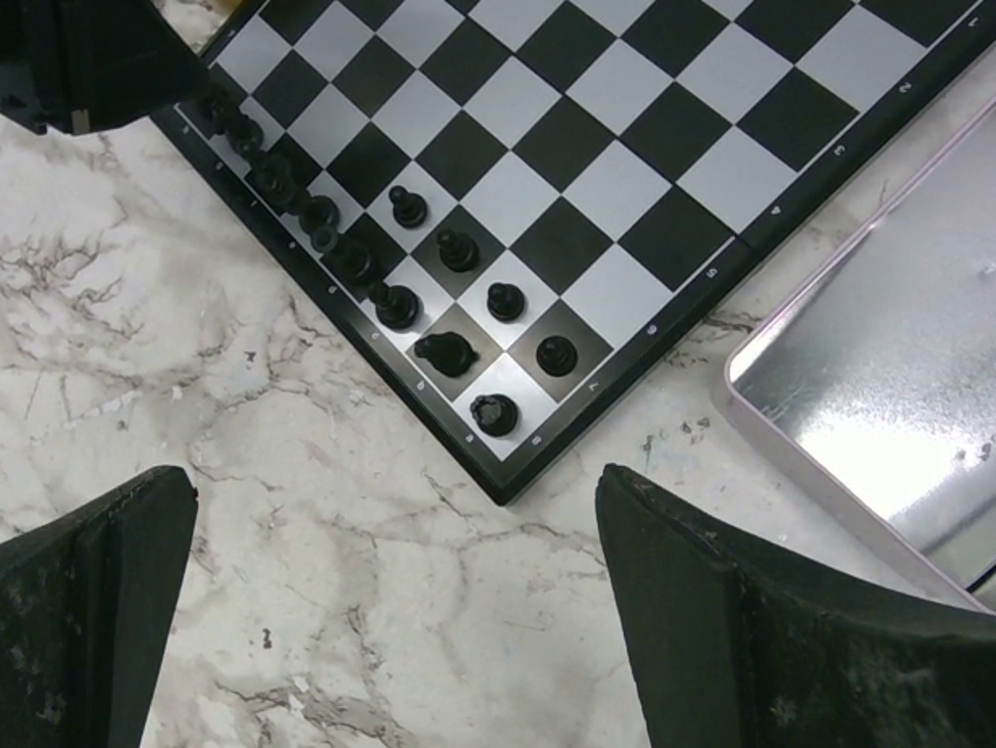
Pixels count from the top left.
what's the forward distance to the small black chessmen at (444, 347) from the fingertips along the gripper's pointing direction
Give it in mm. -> Around 121 mm to go.
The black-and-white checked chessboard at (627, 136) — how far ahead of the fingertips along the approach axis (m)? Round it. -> 0.19 m along the approach axis.
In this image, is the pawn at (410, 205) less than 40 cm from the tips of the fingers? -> yes
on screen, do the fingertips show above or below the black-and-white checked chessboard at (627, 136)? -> In the photo, the fingertips are below the black-and-white checked chessboard at (627, 136).
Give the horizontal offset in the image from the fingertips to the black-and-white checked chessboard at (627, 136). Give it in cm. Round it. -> 9 cm right, roughly.
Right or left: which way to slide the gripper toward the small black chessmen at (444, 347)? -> It's right for the small black chessmen at (444, 347).
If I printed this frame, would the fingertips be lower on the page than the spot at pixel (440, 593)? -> No.
